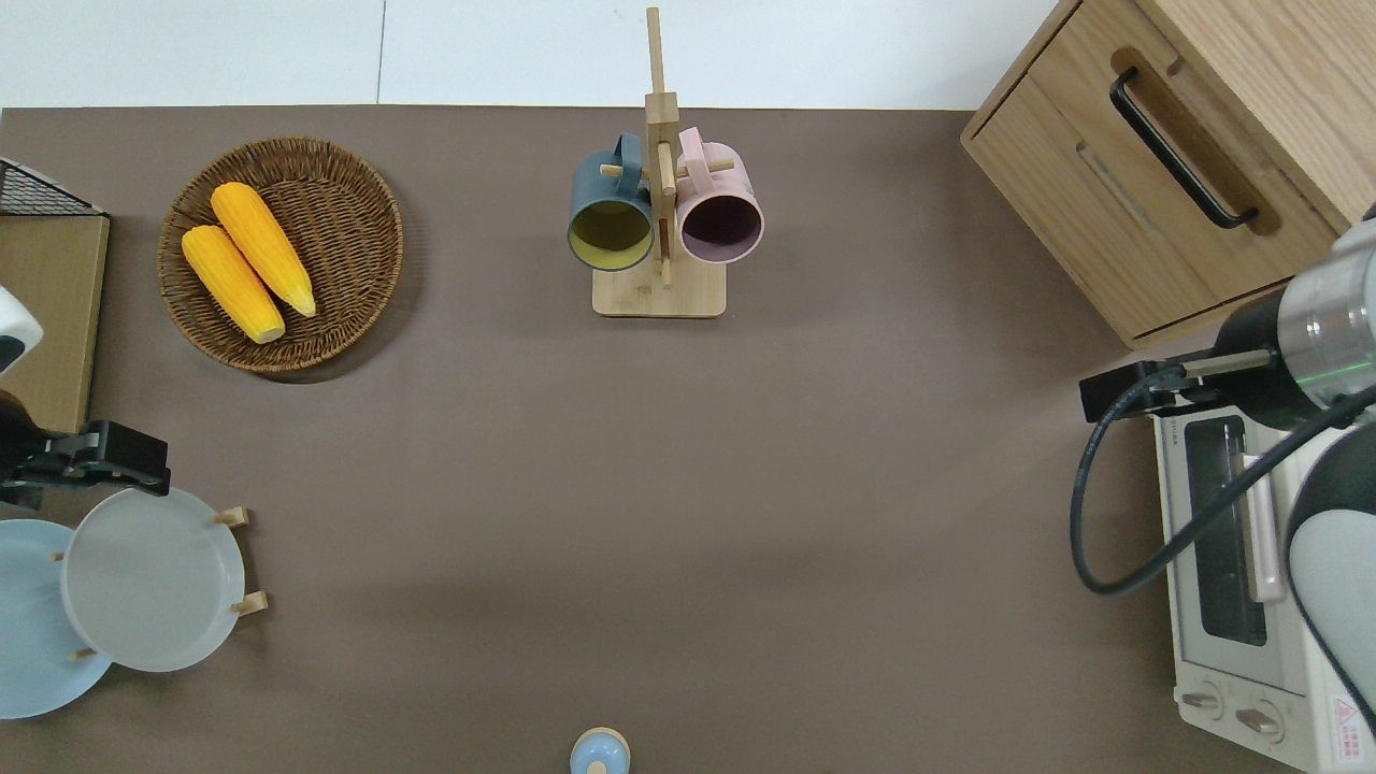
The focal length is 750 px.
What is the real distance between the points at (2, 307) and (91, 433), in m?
0.099
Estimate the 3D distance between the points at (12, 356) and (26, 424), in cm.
6.8
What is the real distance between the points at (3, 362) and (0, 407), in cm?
4.9
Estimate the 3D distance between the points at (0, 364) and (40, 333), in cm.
2.3
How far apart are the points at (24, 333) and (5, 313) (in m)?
0.013
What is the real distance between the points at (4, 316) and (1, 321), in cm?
0.3
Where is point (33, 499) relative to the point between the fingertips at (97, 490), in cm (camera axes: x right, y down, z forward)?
-4.2, 0.5, -0.6
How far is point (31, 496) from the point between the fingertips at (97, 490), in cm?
4.3
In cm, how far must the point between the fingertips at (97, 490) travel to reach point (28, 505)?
4.4
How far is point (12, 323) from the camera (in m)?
0.391
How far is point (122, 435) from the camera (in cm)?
47.8
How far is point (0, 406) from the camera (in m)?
0.428
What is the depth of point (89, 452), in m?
0.457
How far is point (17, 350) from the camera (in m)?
0.398
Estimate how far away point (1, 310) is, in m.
0.392
